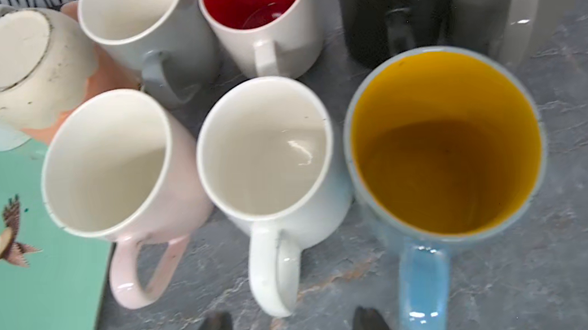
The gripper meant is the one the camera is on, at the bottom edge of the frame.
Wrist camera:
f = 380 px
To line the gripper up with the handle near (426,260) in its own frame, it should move 55 mm to the right and 36 mm down.
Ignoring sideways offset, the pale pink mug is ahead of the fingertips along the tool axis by 154 mm.
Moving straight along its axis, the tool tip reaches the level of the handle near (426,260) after 55 mm.
